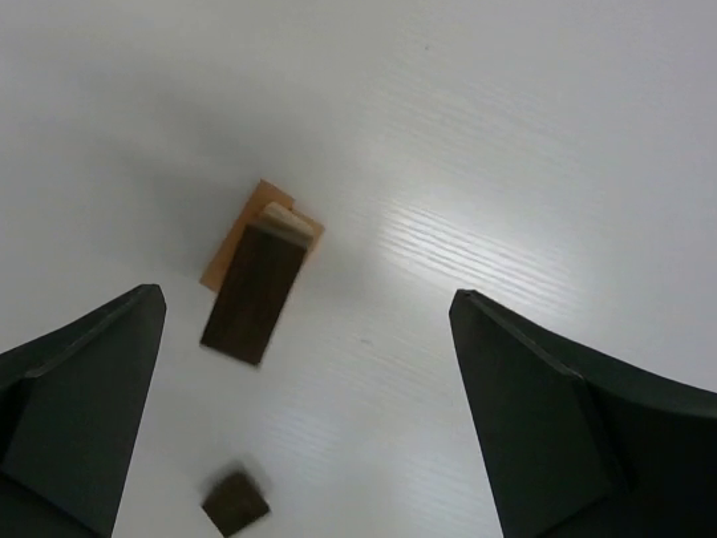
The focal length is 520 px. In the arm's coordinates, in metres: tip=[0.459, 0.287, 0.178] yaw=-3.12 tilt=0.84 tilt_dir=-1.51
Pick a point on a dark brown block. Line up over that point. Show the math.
Dark brown block: at (268, 258)
Spot straight below the gripper: (315, 254)
Gap right in the image: about -0.019 m
Gap up in the image: about 0.005 m
Image right, in the arm's axes = (cos(yaw), sin(yaw)) = (cos(-3.12), sin(-3.12)) = (-1.000, -0.022)
Image up, in the arm's axes = (-sin(yaw), cos(yaw)) = (0.022, -1.000)
Move = gap right * image right + gap up * image up = -0.019 * (-1.000, -0.022) + 0.005 * (0.022, -1.000) = (0.019, -0.005) m
Goal = tip + move = (0.459, 0.287) + (0.019, -0.005) = (0.478, 0.282) m
Distance to move = sqrt(0.019^2 + (-0.005)^2) = 0.01965 m
Lined up already (within 0.02 m)? 0.01965 < 0.02, so yes
